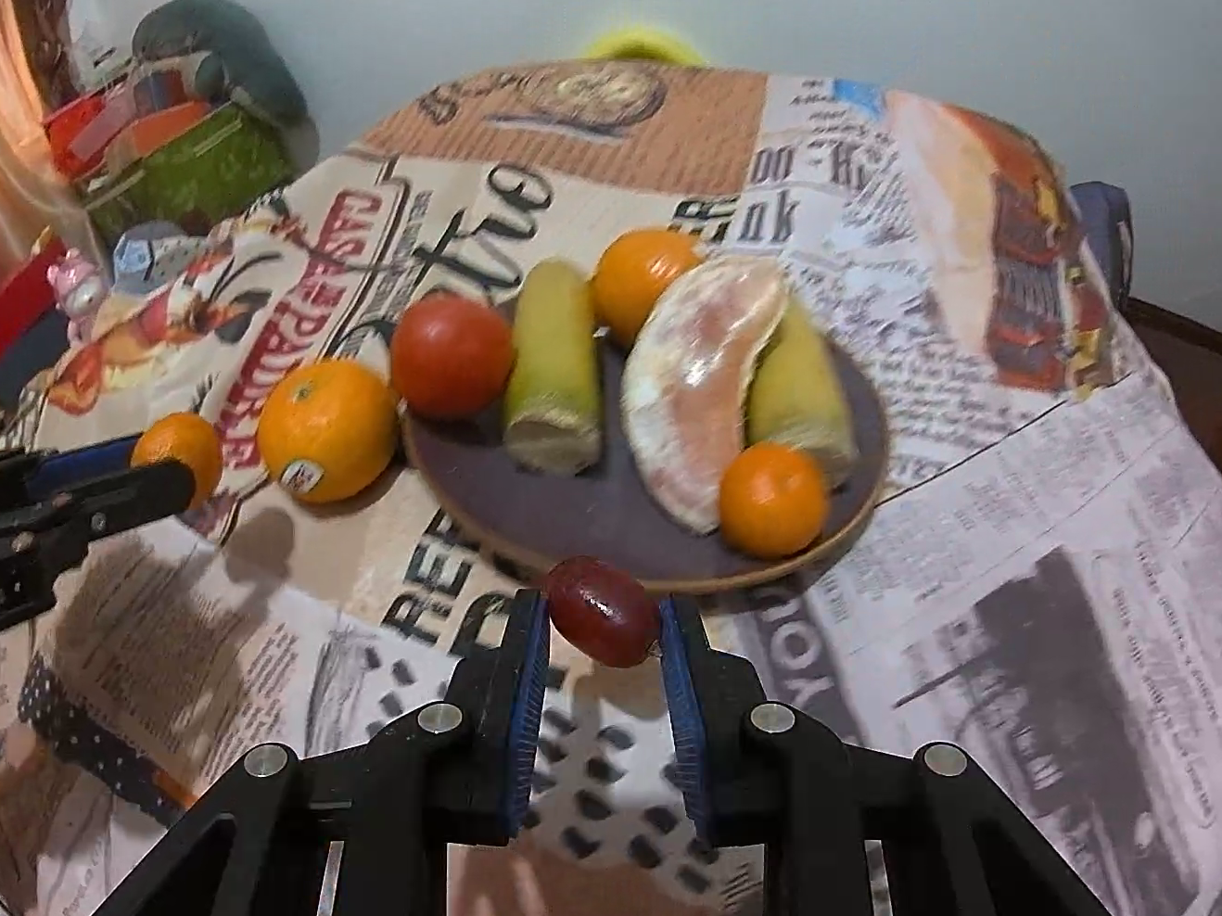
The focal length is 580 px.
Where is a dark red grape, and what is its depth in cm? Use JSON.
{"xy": [602, 611], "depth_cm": 11.7}
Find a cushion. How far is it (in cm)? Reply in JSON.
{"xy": [236, 43], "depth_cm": 90.1}
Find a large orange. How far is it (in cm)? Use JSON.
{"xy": [328, 430], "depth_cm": 20.1}
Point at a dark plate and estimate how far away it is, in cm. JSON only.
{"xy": [541, 507], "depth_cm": 19.8}
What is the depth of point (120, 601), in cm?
18.7
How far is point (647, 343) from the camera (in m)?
0.209
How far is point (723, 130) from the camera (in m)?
0.405
